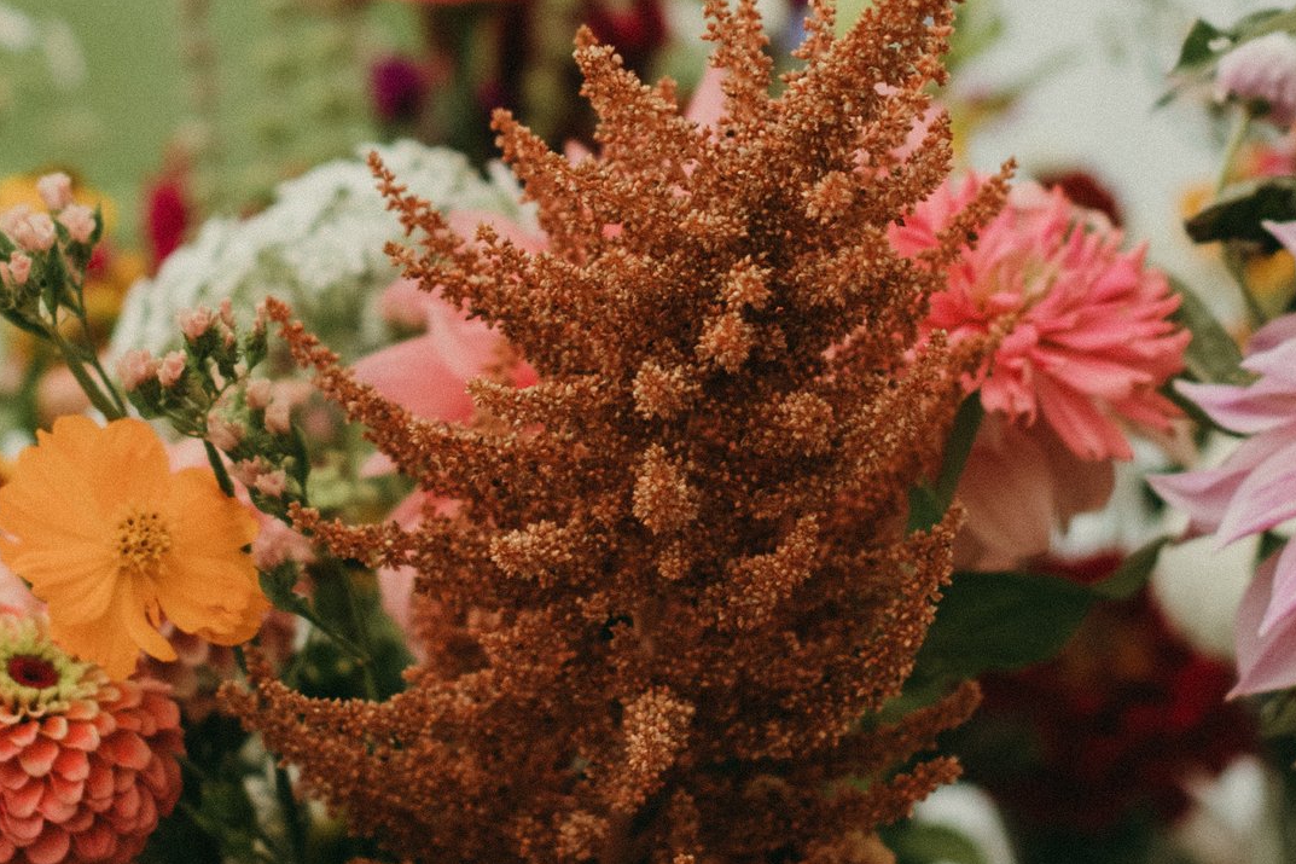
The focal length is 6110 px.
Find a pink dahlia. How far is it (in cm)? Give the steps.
Pixel: (1046, 360)
Edges: (1038, 560), (1046, 187)
Size in pixels = sqrt((1046 - 1038)^2 + (560 - 187)^2) = 373 px
True size: about 8.3 cm
Depth = focal length * true size / size in pixels = 6110 * 8.3 / 373 = 136.0 cm
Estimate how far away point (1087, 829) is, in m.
1.640
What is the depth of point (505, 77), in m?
1.644
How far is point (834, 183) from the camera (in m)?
1.239
